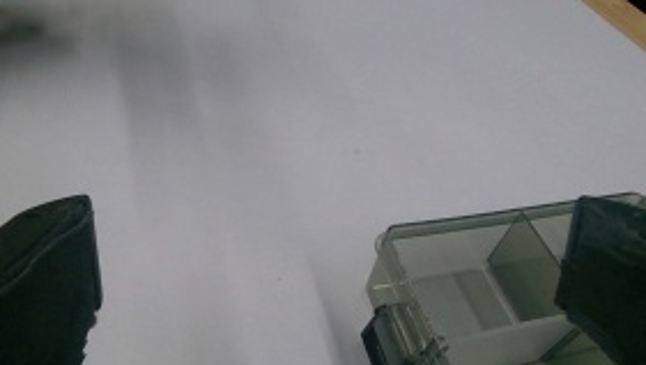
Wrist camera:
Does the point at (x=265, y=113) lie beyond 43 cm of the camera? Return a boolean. false
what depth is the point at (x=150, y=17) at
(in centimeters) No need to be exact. 35 cm, roughly.
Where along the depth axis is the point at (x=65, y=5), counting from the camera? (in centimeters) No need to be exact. Around 34 cm.
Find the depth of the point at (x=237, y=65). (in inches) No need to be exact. Maybe 13 in.
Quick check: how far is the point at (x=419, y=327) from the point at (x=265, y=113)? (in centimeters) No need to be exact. It's about 17 cm.
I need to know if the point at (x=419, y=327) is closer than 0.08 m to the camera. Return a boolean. false
